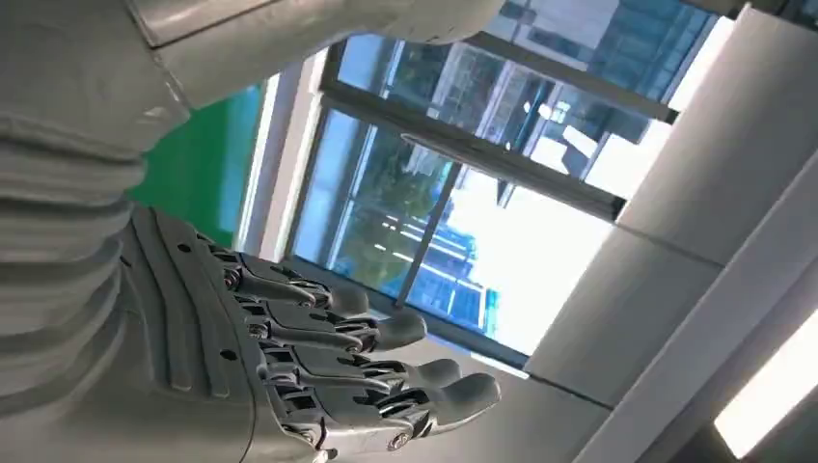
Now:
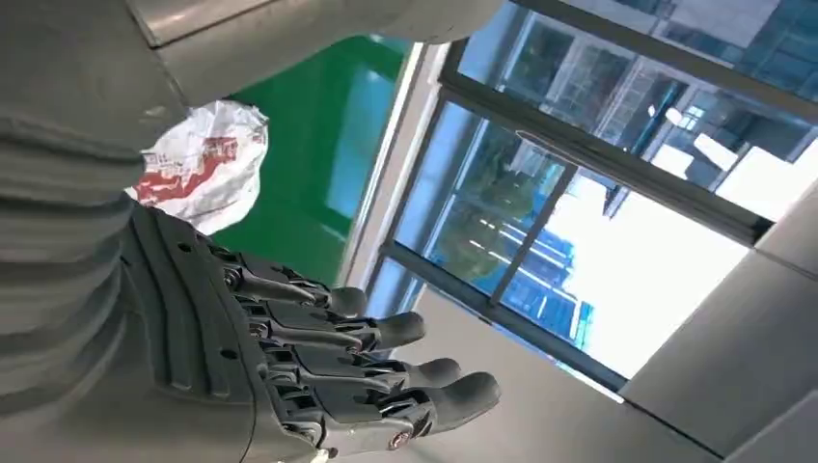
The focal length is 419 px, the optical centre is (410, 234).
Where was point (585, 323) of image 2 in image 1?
[492, 309]
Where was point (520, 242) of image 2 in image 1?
[420, 240]
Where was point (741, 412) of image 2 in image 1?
[623, 368]
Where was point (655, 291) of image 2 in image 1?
[545, 272]
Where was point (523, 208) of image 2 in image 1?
[424, 207]
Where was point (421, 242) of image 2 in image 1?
[323, 253]
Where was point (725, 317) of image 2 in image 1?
[603, 288]
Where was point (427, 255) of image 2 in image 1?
[332, 265]
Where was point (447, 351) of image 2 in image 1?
hidden
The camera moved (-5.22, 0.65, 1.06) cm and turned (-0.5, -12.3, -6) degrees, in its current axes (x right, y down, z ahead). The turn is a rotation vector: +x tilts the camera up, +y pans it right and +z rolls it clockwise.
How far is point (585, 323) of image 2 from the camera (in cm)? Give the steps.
Same point in image 1: (492, 309)
Lens distortion: small
Corrected for the turn = (492, 309) rotated by (0.5, 12.3, 6) degrees = (582, 324)
Disparity in x = 582 - 585 = -3 px, too small to triangulate
Depth ~ 307.1 cm
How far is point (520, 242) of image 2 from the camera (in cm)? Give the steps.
Same point in image 1: (420, 240)
Lens distortion: small
Corrected for the turn = (420, 240) rotated by (0.5, 12.3, 6) degrees = (511, 242)
Disparity in x = 511 - 520 = -9 px, too small to triangulate
Depth ~ 309.1 cm
